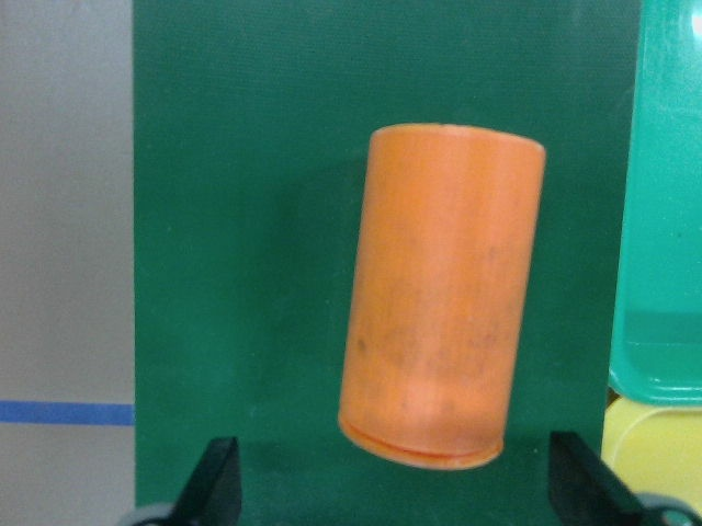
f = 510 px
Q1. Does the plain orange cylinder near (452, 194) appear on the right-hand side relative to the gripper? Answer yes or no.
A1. yes

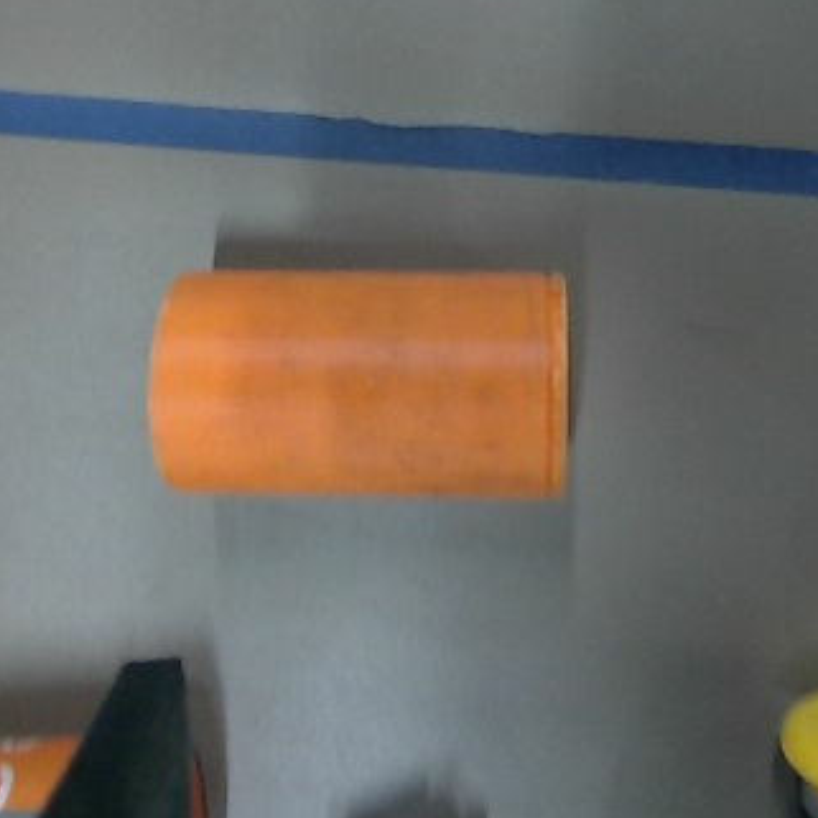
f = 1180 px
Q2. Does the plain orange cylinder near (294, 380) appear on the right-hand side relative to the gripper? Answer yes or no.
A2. no

